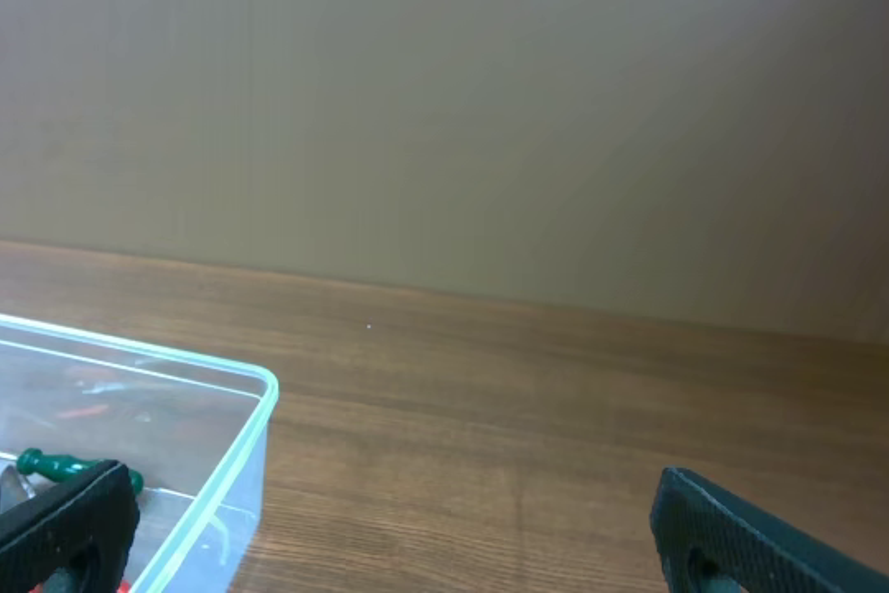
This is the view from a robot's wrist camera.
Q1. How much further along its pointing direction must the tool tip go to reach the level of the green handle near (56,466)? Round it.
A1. Roughly 17 cm ahead of the tips.

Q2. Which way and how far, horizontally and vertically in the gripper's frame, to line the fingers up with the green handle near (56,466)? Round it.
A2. The alignment correction needed for the green handle near (56,466) in the gripper's frame is 20 cm to the left and 15 cm down.

